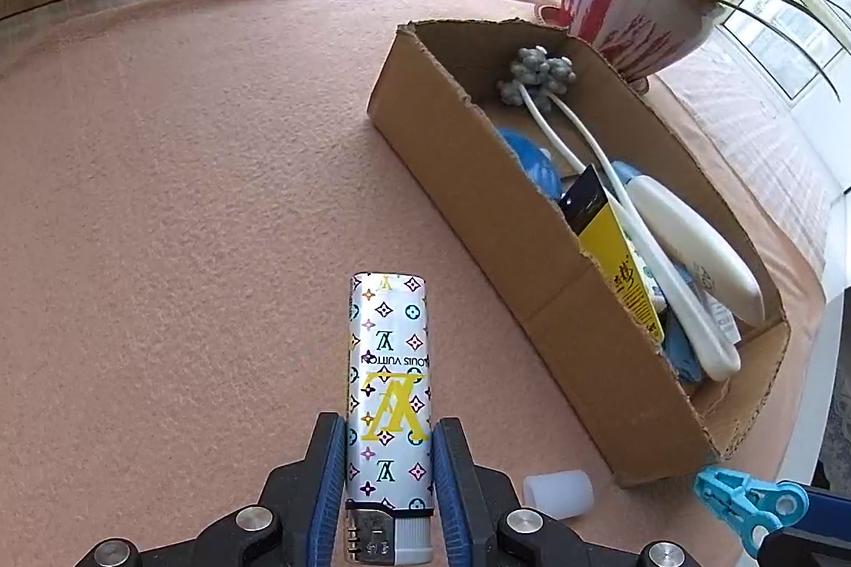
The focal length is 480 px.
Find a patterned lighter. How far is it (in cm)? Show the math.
Location: (388, 370)
Edge pixels: (348, 419), (430, 419)
Apparent span = 430 - 348 = 82 px
Actual span ≈ 2.1 cm
Depth = focal length × actual span / apparent span = 480 × 2.1 / 82 = 12.3 cm
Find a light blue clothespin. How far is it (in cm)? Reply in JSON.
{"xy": [752, 506], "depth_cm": 12.6}
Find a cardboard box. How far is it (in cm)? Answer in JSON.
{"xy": [435, 106], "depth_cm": 21.2}
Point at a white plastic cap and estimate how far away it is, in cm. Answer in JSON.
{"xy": [563, 496], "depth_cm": 18.1}
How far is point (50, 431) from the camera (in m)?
0.139
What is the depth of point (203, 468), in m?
0.155
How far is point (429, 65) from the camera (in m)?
0.202
